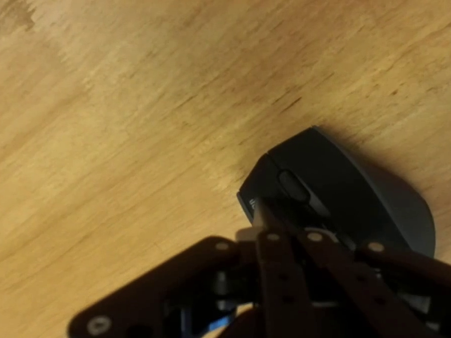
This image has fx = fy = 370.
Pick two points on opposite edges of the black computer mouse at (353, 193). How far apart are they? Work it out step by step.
Physical size ≈ 9.3 cm
Edges: (254, 166), (431, 214)
Size in the image = √((431 − 254)² + (214 − 166)²) = 183 px
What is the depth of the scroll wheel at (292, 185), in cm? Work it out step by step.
Physical size ≈ 1.9 cm
Edges: (280, 173), (308, 203)
Size in the image = √((308 − 280)² + (203 − 173)²) = 41 px
Distance from the camera = focal length × physical size ÷ size in the image = 370 × 1.9 ÷ 41 = 17.1 cm
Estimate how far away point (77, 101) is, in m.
0.203
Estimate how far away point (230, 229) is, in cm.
21.1
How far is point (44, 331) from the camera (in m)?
0.259
